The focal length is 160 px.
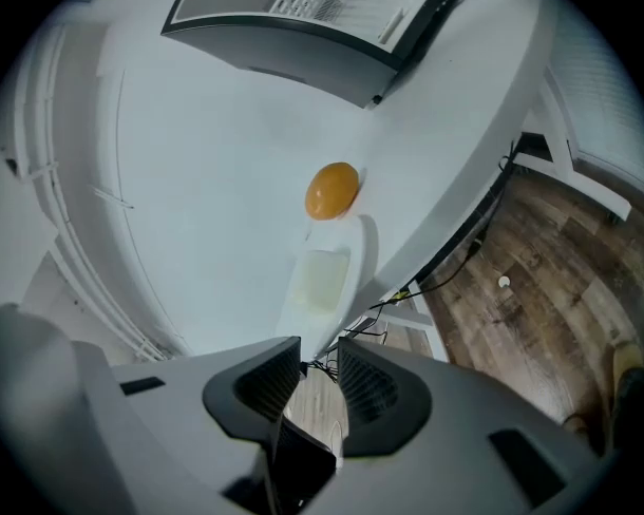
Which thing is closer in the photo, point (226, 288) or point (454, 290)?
point (454, 290)

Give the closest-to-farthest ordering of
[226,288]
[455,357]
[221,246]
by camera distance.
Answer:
[455,357] → [221,246] → [226,288]

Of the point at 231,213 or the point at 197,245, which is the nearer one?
the point at 231,213

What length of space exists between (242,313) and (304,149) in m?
1.395

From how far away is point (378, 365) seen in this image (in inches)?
2.51

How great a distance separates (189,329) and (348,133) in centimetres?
303.6

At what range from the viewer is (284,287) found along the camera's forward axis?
103.6 cm

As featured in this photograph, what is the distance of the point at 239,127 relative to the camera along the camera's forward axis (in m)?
0.473

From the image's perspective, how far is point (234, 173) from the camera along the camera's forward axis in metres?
0.595

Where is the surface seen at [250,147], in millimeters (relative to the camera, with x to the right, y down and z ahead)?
(-279, -438, 526)

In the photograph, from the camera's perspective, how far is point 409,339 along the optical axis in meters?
0.775

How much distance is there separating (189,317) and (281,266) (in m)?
1.745

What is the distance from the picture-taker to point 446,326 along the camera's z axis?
618 millimetres

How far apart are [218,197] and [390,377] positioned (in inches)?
34.66

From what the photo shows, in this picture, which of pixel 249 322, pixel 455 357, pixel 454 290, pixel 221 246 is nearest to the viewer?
pixel 455 357

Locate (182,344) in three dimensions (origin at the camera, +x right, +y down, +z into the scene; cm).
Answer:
(-304.0, 189.5, 251.2)

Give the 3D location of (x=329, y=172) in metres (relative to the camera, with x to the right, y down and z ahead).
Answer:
(0.010, -0.108, 0.188)

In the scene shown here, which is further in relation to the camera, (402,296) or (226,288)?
(226,288)

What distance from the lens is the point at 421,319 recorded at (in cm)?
64.9

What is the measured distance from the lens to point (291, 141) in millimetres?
512

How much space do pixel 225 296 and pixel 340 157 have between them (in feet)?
4.195

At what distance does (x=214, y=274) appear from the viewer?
3.342 feet

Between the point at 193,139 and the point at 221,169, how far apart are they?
201mm
